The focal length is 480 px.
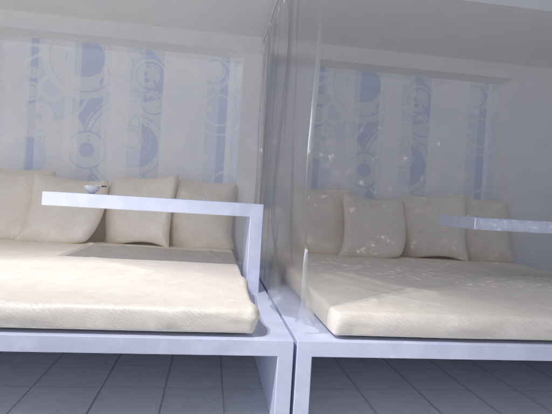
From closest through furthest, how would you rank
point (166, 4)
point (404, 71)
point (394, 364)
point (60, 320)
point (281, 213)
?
point (60, 320), point (281, 213), point (394, 364), point (166, 4), point (404, 71)

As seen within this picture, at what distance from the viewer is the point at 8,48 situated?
3.57 metres

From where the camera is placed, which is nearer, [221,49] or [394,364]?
[394,364]

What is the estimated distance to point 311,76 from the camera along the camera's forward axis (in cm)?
170

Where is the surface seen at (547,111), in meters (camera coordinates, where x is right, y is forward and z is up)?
(2.24, 3.94, 0.78)

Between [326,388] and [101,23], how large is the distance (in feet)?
9.66

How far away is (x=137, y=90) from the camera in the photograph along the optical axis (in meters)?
3.70

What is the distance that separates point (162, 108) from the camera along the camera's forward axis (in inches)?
147

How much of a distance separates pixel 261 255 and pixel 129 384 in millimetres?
1123

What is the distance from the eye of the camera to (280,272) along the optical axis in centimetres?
199

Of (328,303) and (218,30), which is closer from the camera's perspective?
(328,303)

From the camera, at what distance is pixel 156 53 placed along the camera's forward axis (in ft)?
12.2

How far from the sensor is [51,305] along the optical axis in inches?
60.8

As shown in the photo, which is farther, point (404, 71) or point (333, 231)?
point (404, 71)

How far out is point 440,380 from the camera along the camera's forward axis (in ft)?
7.17

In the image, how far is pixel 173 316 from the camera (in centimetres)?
158

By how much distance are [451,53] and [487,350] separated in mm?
2685

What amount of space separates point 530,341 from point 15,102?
3650 millimetres

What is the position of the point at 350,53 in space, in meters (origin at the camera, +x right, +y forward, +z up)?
(0.58, 3.71, 1.19)

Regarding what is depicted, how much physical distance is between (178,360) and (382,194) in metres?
2.35

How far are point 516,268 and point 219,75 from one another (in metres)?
2.64

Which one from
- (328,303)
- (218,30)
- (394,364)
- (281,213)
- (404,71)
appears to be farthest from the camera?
(404,71)

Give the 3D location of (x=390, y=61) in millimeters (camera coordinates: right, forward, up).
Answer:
(896, 3756, 1142)
